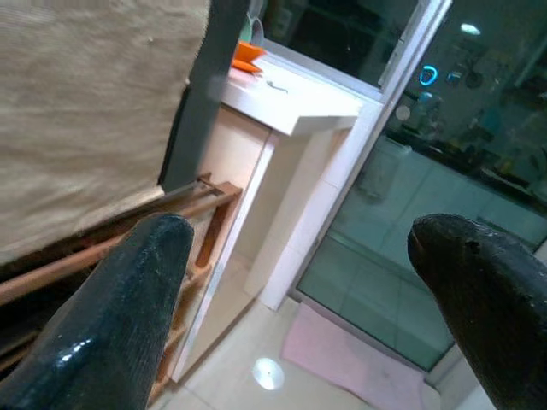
Hey, which is nearer the camera, pixel (118, 131) or pixel (326, 237)?
pixel (118, 131)

Pixel (308, 235) — depth? Use centimetres. Number only.
113.7

distance from camera to pixel (379, 115)? Use centimetres. Number only.
101.2

